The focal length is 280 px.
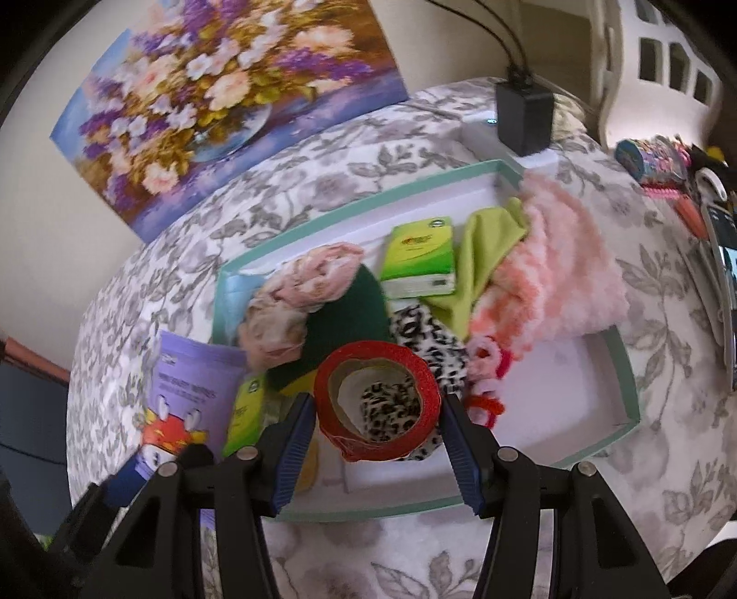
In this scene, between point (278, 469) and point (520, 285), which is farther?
point (520, 285)

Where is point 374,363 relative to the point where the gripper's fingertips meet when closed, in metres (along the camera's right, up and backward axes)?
(-0.001, 0.018, -0.001)

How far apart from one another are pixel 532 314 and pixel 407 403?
8.3cm

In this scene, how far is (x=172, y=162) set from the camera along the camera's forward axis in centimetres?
33.5

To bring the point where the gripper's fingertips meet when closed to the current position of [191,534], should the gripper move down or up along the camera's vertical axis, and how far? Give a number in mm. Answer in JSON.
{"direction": "down", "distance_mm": 22}

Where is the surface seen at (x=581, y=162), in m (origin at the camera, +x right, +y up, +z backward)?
(0.227, 0.176, -0.207)

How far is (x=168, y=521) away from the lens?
4.3 cm

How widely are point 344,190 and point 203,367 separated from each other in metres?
0.237

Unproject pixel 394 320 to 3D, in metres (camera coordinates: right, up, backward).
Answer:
(0.012, 0.003, -0.160)

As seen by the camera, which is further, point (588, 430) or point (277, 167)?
point (277, 167)

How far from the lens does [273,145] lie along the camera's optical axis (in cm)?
36.7

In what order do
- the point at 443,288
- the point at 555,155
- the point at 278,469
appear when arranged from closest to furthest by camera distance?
the point at 278,469 < the point at 443,288 < the point at 555,155

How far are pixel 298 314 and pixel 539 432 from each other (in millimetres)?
169

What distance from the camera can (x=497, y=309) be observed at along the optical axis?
0.511 feet

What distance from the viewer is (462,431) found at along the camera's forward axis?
0.285 feet

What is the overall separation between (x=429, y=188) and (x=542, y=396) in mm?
187

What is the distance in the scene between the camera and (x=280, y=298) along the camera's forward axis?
18.1cm

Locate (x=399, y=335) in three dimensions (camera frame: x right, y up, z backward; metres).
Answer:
(0.014, -0.006, -0.152)

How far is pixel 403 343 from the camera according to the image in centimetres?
14.7

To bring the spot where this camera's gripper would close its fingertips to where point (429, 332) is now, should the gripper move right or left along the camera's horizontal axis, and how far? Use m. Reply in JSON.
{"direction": "right", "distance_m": 0.026}

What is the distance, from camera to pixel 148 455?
10.0 cm

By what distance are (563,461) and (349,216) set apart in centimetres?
24.9

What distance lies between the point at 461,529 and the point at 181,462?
16.2cm

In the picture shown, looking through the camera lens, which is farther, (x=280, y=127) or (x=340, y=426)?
(x=280, y=127)

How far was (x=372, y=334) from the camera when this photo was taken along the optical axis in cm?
17.4

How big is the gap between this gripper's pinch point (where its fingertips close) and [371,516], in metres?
0.071

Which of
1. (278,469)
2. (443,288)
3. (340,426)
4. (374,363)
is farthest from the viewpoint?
(443,288)
